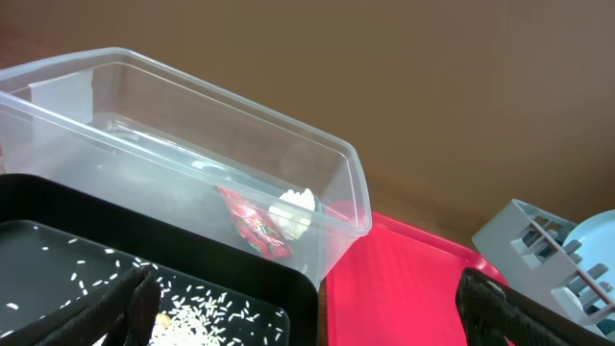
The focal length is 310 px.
remaining stroke from the fingertips to the red tray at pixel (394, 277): 8.7 inches
the red tray left or right of hand: Right
